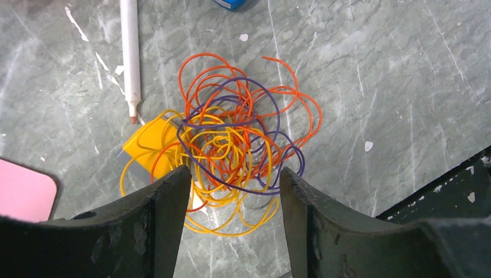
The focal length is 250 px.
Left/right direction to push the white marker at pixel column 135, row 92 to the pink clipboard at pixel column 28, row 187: left.
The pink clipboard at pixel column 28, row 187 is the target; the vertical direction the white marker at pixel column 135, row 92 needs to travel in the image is down.
